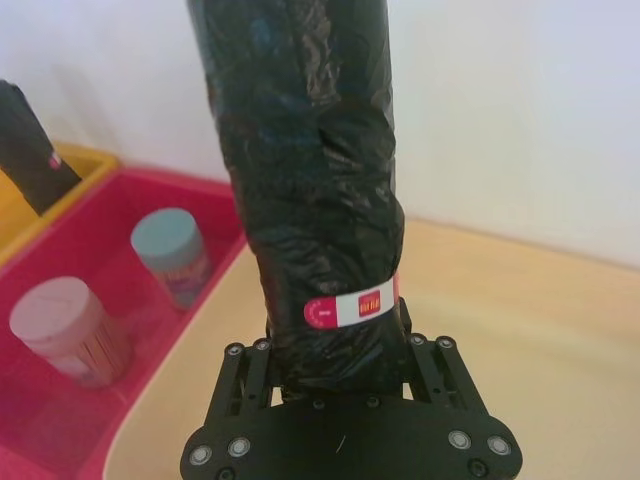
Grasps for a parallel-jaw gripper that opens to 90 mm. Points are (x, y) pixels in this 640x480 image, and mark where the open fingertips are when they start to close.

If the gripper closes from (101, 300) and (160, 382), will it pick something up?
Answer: No

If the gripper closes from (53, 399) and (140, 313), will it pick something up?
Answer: No

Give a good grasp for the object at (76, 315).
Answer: [[26, 371], [116, 293]]

